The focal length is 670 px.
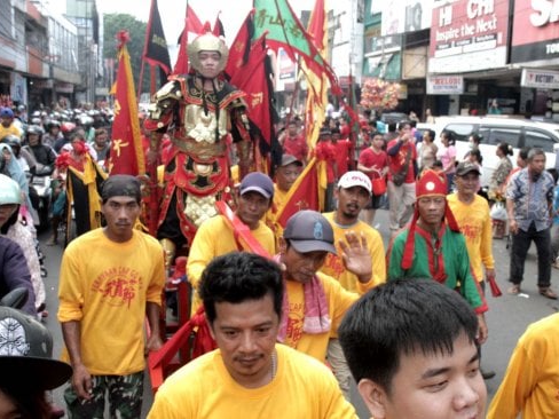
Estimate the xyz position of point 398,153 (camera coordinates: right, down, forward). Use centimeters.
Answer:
(191, -89, 1083)

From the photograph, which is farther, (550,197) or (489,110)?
(489,110)

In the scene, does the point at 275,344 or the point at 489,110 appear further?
the point at 489,110

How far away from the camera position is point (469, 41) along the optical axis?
80.3 ft

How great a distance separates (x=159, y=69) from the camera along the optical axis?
279 inches

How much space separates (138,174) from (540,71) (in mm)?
16472

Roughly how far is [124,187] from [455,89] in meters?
24.0

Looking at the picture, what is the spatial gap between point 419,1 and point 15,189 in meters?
27.1

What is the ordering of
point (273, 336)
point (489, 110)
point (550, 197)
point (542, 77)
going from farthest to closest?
point (489, 110), point (542, 77), point (550, 197), point (273, 336)

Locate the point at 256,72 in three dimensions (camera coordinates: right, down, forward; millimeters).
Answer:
(-244, -1419, 6918)

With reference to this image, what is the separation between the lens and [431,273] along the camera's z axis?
4.55m

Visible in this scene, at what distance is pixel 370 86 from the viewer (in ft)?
98.5

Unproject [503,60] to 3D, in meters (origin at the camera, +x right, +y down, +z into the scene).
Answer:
(7.41, -4.95, 22.37)

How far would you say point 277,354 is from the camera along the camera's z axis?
2.42 m

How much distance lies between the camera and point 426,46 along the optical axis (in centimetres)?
2988

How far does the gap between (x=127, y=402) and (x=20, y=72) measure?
34.8m

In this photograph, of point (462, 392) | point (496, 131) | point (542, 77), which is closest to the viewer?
point (462, 392)

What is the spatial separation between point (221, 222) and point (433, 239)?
151 centimetres

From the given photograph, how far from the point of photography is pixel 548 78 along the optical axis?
19489mm

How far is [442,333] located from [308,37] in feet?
21.0

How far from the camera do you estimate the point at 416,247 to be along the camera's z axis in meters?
4.56

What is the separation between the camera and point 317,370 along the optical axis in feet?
7.99

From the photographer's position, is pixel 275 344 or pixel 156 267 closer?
pixel 275 344
